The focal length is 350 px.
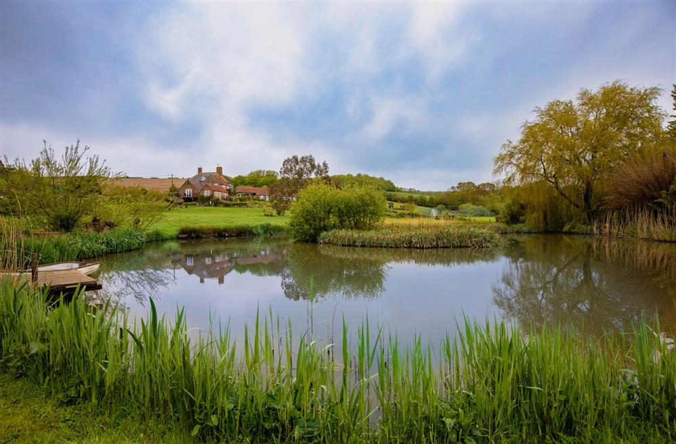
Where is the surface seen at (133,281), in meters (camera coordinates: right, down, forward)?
(-4.83, 1.41, 8.22)

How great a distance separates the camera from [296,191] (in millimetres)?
40438

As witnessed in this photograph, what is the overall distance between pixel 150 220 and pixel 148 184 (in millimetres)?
36876

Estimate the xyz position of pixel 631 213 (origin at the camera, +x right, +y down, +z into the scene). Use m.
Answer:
(14.35, -0.43, 16.98)

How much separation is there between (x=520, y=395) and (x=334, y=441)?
1.22m

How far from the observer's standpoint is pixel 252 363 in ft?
8.11

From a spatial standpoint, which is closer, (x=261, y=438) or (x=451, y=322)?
(x=261, y=438)

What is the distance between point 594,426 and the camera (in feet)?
7.31

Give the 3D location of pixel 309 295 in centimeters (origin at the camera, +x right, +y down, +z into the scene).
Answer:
(-54, 139, 655)

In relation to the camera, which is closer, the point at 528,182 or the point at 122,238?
the point at 122,238

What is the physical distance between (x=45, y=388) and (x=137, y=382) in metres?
0.93

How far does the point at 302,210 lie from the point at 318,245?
2.21 meters

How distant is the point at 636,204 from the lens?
53.8 feet

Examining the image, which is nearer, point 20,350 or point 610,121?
point 20,350

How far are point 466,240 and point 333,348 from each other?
12.1 m

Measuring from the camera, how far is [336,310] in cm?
534

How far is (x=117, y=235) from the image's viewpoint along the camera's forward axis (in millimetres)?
13453

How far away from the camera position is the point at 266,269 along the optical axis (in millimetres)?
9695

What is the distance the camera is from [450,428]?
83.0 inches

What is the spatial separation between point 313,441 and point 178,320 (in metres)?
1.24

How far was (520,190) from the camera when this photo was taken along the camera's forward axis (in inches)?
868

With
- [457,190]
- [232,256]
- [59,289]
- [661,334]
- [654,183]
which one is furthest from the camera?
[457,190]

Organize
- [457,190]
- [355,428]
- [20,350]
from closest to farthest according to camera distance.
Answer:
[355,428]
[20,350]
[457,190]
